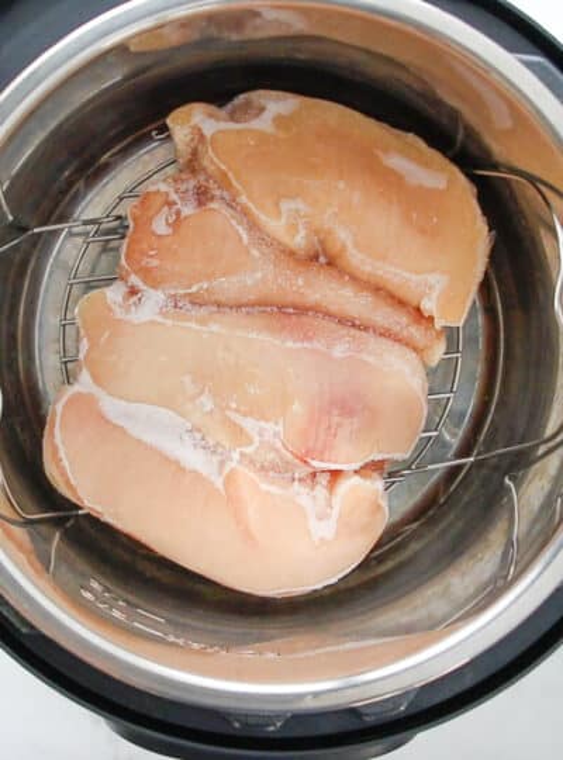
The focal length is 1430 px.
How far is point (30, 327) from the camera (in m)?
0.630
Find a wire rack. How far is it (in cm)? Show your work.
Location: (118, 234)
Endpoints: (76, 259), (451, 406)
Size in pixels = √((451 - 76)² + (406 - 259)²) = 403 px
Actual size ≈ 17.8 cm
Depth = focal length · actual size / size in pixels = 1430 · 17.8 / 403 = 63.2 cm
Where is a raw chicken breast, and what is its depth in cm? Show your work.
Location: (258, 377)
Endpoints: (80, 330), (424, 420)
Size in pixels = √((424 - 80)² + (420 - 330)²) = 356 px
Actual size ≈ 14.1 cm
Depth = focal length · actual size / size in pixels = 1430 · 14.1 / 356 = 56.6 cm
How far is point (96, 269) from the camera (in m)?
0.634
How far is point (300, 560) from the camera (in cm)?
56.9
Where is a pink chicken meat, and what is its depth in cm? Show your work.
Location: (268, 341)
Endpoints: (175, 560), (365, 117)
Size in pixels = √((365 - 175)² + (560 - 117)²) = 482 px
Actual size ≈ 19.2 cm
Depth = focal length · actual size / size in pixels = 1430 · 19.2 / 482 = 57.0 cm
